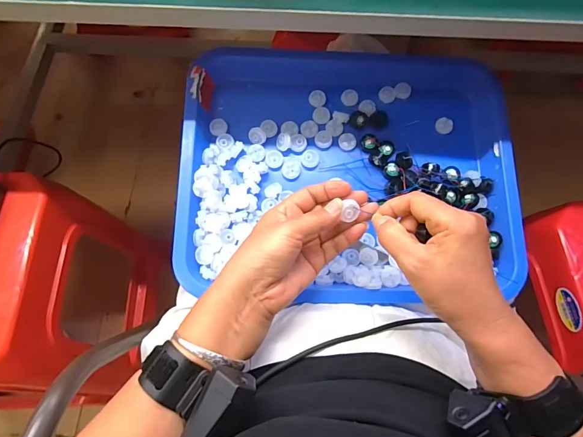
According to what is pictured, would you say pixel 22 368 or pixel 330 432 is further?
pixel 22 368

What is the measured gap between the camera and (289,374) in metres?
0.309

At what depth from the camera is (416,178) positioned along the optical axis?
0.441 metres

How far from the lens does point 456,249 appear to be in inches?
10.49

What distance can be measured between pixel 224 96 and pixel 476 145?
324 millimetres

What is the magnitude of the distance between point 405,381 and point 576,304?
13.41 inches

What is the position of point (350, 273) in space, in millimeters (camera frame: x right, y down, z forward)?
(64, 60, 399)

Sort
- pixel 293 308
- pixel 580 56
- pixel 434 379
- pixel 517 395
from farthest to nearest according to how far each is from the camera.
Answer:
pixel 580 56, pixel 293 308, pixel 434 379, pixel 517 395

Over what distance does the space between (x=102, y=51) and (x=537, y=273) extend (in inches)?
54.35

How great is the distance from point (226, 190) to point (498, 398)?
0.323 m

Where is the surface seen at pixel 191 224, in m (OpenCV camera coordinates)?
(-0.109, 0.007, 0.400)

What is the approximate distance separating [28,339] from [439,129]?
0.614 metres

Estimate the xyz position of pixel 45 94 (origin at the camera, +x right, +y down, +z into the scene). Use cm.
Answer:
(-78.8, -39.7, 118.3)

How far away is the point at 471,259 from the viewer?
265 millimetres

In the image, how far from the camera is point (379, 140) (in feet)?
1.459

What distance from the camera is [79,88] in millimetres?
1218

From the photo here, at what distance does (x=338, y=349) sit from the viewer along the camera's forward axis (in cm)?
33.4

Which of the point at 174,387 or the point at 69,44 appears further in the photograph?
the point at 69,44

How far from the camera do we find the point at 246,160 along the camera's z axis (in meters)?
0.434

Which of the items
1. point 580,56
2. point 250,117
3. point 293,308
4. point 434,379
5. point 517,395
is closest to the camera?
point 517,395

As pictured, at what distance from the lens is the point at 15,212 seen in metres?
0.534

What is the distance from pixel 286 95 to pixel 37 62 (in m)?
1.087
